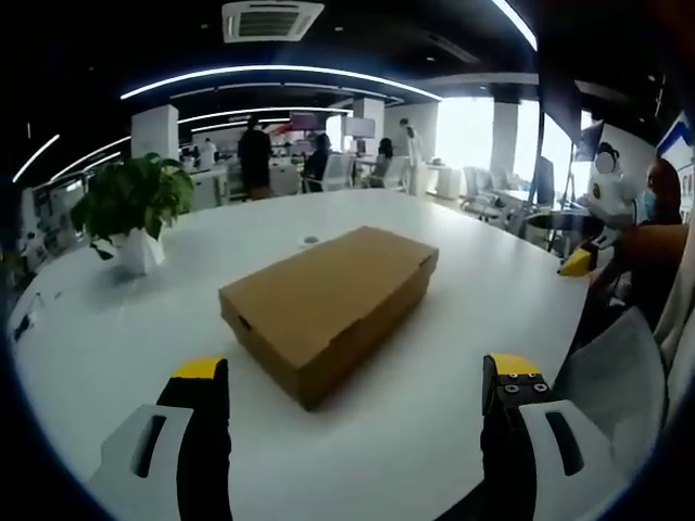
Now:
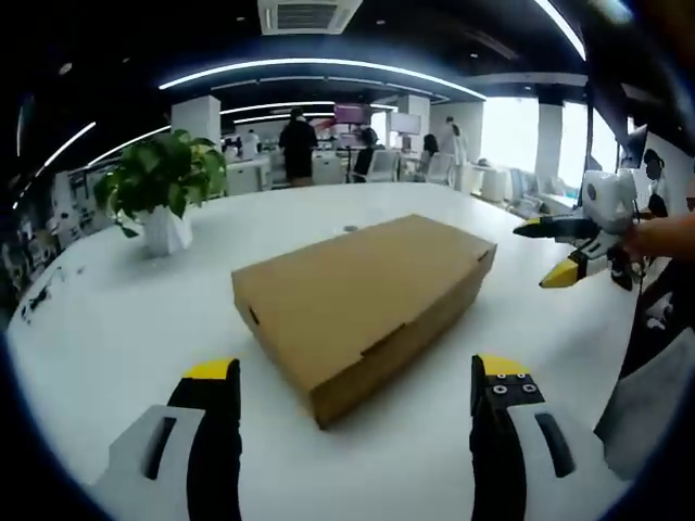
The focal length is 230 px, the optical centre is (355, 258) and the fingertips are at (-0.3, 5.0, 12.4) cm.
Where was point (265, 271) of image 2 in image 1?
[249, 287]
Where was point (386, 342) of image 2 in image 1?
[348, 332]
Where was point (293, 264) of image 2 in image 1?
[271, 278]
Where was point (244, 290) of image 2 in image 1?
[232, 303]
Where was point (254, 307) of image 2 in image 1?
[244, 316]
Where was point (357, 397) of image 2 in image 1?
[333, 379]
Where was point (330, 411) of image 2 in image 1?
[313, 393]
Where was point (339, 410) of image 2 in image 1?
[319, 392]
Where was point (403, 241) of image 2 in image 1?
[356, 254]
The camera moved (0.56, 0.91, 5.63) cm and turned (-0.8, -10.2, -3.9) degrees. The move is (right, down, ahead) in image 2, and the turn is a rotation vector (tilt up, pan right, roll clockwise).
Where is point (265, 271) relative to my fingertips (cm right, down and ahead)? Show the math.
In image 1: (249, 287)
Lens distortion: too large to triangulate
Depth by eye ≈ 20.8 cm
Right of the camera ≈ -8.7 cm
Down from the camera ≈ 1.3 cm
From the fingertips = (right, down, depth) - fingertips = (-8.7, 1.3, 20.8) - (-0.3, 5.0, 12.4) = (-8.4, -3.7, 8.4) cm
Between the fingers? no
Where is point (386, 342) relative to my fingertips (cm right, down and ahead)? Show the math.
In image 1: (348, 332)
Lens distortion: too large to triangulate
Depth by eye ≈ 14.5 cm
Right of the camera ≈ 2.0 cm
Down from the camera ≈ 5.6 cm
From the fingertips = (right, down, depth) - fingertips = (2.0, 5.6, 14.5) - (-0.3, 5.0, 12.4) = (2.3, 0.6, 2.1) cm
Between the fingers? no
